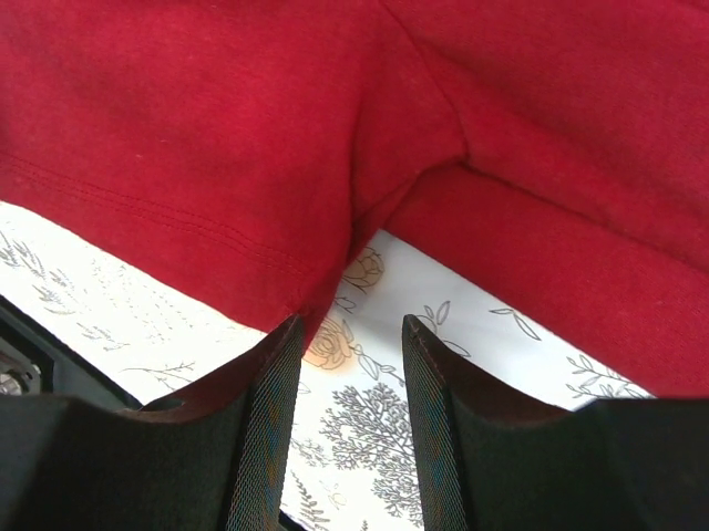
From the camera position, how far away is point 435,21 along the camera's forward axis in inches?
4.15

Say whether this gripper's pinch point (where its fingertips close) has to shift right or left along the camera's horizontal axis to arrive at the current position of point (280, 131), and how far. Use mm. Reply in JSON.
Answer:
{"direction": "left", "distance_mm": 21}

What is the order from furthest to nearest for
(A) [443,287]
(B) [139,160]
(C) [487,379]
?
(B) [139,160] → (A) [443,287] → (C) [487,379]

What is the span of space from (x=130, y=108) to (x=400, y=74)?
0.106 m

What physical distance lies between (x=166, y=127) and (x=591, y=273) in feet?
0.483

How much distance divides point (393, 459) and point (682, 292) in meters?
0.126

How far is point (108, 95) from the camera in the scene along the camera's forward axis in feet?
0.529

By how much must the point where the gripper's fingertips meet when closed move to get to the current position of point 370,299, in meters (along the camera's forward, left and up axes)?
(0.011, -0.007, 0.009)

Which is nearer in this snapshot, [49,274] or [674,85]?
[674,85]

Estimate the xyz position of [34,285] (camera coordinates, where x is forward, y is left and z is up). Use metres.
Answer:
(0.242, 0.180, -0.009)

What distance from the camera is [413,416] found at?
0.383 ft

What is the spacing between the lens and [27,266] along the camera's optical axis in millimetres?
237

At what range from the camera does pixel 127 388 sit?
0.245 meters

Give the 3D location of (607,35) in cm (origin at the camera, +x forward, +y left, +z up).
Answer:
(9.4, -5.5, 5.1)

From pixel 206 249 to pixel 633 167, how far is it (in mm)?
144

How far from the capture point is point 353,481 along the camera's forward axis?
0.665 feet

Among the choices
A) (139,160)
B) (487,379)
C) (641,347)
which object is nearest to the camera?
(487,379)

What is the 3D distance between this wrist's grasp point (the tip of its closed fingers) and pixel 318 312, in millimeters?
19

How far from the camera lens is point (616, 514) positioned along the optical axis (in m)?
0.033

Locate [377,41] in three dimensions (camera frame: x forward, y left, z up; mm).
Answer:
(113, -6, 60)

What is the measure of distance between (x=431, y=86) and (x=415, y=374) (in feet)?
0.245

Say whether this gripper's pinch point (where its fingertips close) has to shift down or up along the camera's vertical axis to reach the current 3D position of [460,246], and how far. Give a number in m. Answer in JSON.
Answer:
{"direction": "up", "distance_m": 0.027}

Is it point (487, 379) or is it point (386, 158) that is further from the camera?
point (386, 158)

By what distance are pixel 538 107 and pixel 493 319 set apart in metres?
0.069

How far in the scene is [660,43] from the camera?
91 millimetres

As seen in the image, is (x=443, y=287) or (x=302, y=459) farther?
(x=302, y=459)

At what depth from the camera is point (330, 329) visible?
17.2 centimetres
